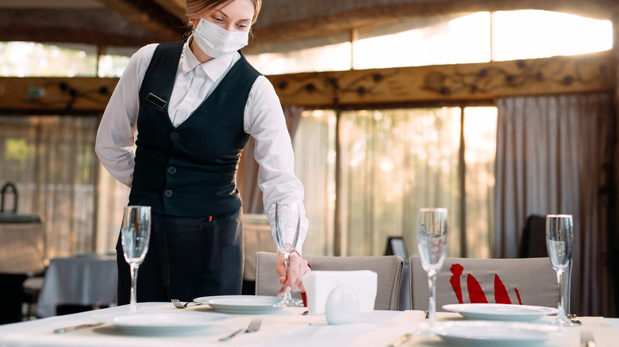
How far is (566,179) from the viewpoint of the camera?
21.3 feet

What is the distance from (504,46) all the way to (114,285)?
16.1ft

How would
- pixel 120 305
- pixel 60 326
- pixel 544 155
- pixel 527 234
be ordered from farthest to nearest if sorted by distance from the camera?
pixel 544 155 > pixel 527 234 > pixel 120 305 > pixel 60 326

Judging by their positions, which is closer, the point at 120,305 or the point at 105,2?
the point at 120,305

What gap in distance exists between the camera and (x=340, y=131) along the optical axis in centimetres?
738

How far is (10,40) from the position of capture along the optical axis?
27.4 ft

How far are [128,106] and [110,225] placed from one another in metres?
6.45

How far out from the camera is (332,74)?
7250mm

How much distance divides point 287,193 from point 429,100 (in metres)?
5.38

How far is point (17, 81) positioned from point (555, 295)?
747cm

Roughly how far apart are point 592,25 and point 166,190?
6.14m

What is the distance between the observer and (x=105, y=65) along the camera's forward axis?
8250 mm

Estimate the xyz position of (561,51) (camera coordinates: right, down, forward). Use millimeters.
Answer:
(2602, -1266, 6805)

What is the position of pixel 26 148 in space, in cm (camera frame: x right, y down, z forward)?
(-345, -30, 804)

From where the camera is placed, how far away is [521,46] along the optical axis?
7012mm

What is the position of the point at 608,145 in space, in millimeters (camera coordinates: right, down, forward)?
(2882, -272, 6355)

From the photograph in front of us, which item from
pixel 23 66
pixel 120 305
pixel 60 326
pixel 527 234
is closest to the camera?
pixel 60 326

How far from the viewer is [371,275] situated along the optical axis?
1.28 metres

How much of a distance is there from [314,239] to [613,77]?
3.49m

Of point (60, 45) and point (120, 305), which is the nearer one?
point (120, 305)

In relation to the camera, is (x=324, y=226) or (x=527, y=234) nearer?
(x=527, y=234)

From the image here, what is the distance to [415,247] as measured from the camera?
23.0ft

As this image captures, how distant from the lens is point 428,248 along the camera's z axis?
3.55 feet
